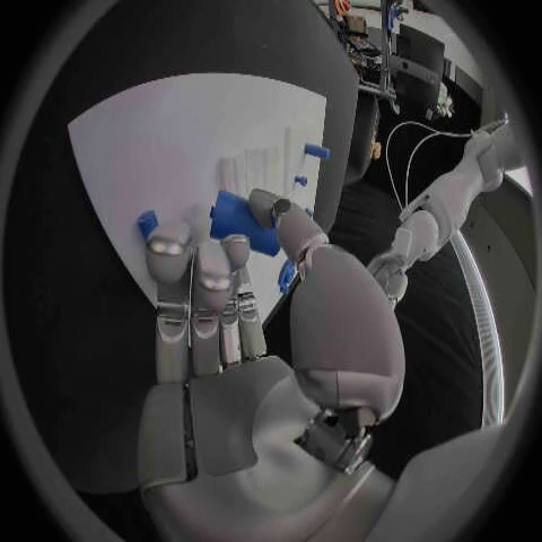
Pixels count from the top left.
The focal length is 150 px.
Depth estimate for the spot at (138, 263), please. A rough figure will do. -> 10 cm
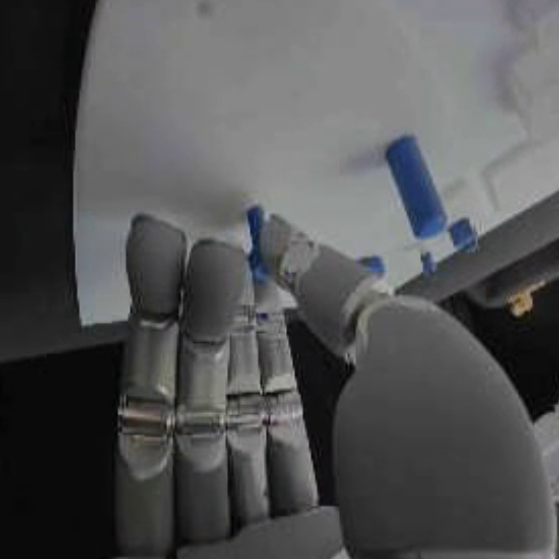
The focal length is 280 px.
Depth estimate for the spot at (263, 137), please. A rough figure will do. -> 12 cm
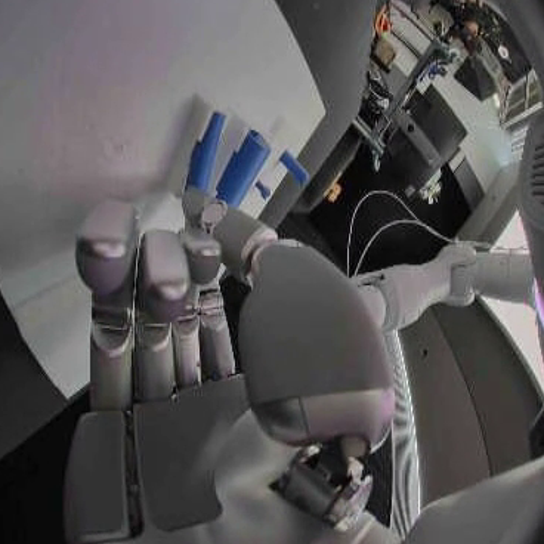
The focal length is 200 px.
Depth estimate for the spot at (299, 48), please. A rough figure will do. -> 13 cm
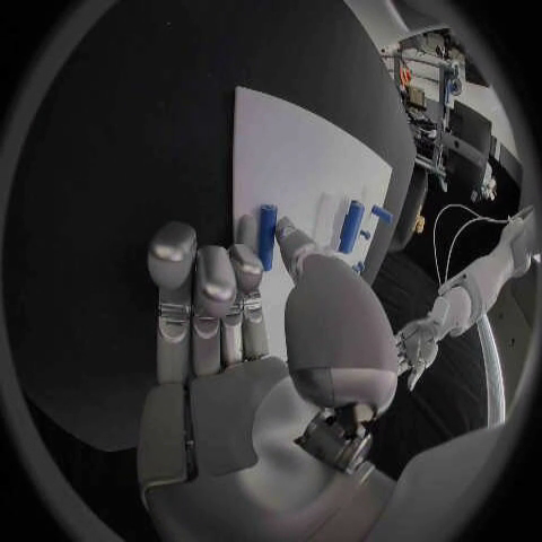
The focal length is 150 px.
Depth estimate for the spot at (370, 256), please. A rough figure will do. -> 43 cm
